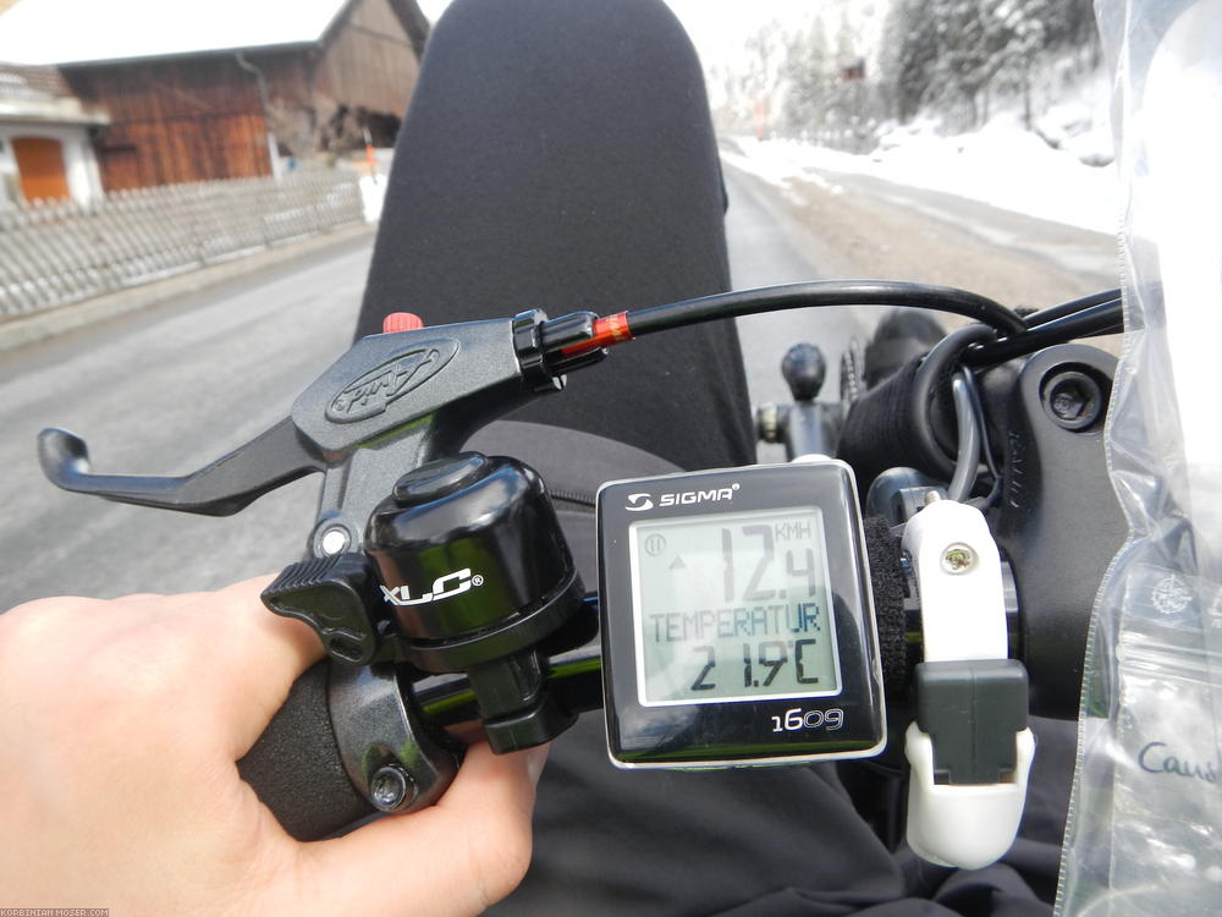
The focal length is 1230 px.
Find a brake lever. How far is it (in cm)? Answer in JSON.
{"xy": [351, 423], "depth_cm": 25.0}
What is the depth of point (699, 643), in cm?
21.5
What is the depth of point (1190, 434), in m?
0.203
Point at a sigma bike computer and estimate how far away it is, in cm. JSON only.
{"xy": [737, 619], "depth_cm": 21.4}
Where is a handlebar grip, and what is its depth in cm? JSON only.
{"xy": [304, 764], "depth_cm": 23.4}
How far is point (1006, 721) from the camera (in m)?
0.211
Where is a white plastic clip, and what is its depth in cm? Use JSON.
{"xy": [951, 640], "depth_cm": 21.5}
